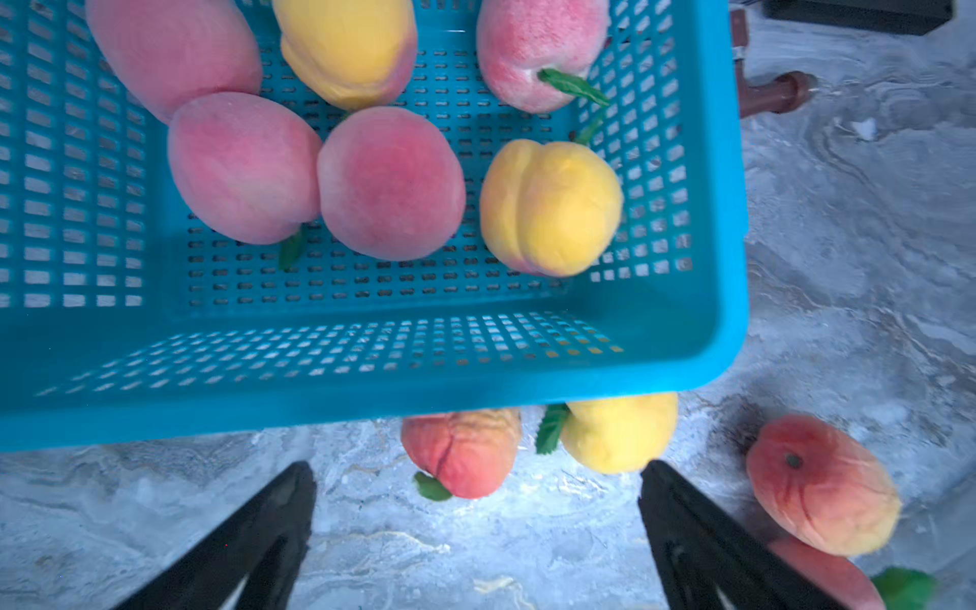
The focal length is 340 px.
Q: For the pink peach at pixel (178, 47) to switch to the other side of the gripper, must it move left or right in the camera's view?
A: right
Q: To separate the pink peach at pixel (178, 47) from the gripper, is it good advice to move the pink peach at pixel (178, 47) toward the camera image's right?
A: no
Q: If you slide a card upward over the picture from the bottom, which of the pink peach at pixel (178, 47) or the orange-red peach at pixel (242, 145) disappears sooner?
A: the orange-red peach
